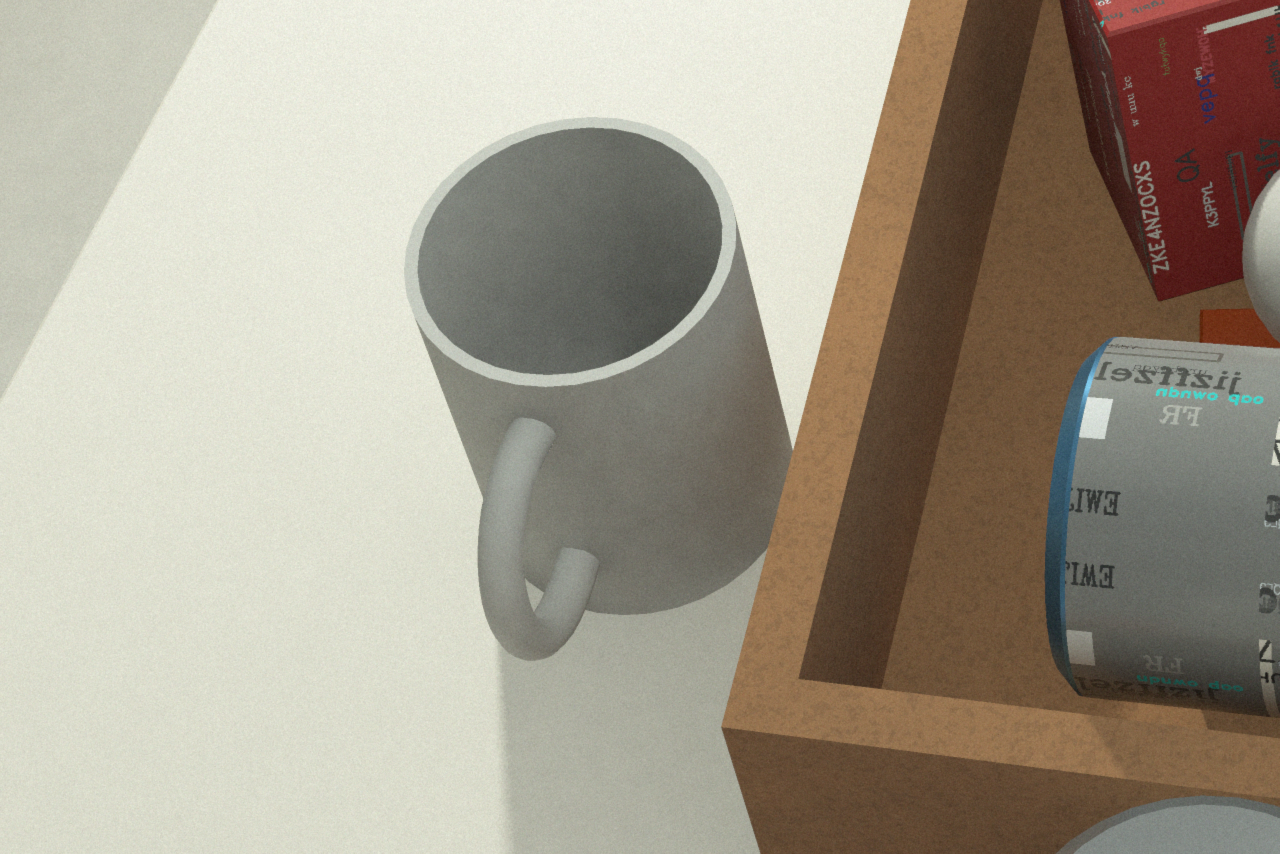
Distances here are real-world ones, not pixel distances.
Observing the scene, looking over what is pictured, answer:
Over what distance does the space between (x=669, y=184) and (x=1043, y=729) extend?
0.536ft

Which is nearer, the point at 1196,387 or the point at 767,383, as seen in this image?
the point at 1196,387

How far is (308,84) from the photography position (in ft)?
3.03

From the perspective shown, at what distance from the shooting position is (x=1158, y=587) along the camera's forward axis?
0.69 metres

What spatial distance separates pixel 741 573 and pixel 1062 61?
0.534ft

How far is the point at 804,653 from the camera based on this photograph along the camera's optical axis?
71.0 centimetres

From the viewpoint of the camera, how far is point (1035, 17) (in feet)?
2.90

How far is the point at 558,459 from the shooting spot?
2.499 feet

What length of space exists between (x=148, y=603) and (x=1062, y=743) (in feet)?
0.82

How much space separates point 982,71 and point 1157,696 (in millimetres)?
182

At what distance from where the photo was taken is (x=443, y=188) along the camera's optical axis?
0.78m

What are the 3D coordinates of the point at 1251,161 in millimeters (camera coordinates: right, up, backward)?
(136, 59, -788)

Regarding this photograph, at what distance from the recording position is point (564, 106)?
903 mm

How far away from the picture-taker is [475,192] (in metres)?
0.78

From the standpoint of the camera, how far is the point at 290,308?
0.88 m

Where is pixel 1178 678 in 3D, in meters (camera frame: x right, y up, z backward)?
(0.106, -0.050, -0.698)

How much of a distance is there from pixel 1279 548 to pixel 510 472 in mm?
163

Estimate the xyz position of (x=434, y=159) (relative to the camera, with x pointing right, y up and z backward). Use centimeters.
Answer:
(-5.2, 6.8, -90.1)

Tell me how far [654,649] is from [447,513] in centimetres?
6.6

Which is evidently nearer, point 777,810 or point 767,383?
point 777,810

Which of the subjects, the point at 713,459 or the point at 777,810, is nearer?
the point at 777,810
